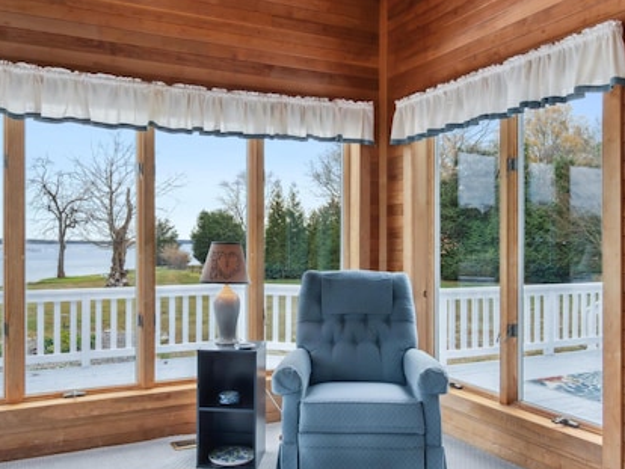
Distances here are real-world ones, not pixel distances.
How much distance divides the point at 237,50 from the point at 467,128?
5.37 feet

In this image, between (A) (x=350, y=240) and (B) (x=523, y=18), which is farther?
(A) (x=350, y=240)

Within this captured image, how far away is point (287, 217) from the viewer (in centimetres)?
421

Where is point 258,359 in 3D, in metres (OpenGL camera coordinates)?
(-0.32, -0.74, -3.35)

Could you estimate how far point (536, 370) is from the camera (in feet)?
10.8

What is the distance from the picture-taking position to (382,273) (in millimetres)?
3549

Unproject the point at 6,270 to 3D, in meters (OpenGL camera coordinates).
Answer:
(-1.85, -0.22, -3.38)

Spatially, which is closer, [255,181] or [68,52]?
[68,52]

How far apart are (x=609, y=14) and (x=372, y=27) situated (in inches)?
77.8

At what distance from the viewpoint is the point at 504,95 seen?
3236 millimetres

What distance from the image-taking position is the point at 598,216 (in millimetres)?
2911

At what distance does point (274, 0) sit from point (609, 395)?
322cm

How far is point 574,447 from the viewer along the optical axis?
288cm

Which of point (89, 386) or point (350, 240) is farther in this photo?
point (350, 240)

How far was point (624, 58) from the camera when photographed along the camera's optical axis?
2627 millimetres

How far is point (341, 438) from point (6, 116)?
2672 millimetres

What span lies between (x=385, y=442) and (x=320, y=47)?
280 cm

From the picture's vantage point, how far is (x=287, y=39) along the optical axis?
409 cm

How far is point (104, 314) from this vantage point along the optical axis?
3.79m

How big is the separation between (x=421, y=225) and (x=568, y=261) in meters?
1.15

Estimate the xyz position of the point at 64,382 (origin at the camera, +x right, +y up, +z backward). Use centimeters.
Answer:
(-160, -95, -361)
